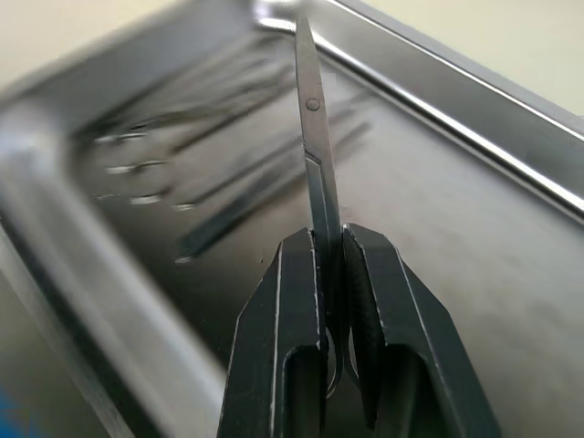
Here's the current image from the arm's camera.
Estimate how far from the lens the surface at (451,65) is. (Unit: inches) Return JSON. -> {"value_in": 8.3}
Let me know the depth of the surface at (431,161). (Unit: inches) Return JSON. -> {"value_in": 6.9}
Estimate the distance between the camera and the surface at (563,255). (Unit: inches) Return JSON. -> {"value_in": 6.0}
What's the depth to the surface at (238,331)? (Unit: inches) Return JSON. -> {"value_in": 2.4}
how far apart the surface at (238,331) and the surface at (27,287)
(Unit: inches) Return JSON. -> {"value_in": 4.4}
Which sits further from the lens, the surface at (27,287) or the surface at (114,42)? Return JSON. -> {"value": "surface at (114,42)"}
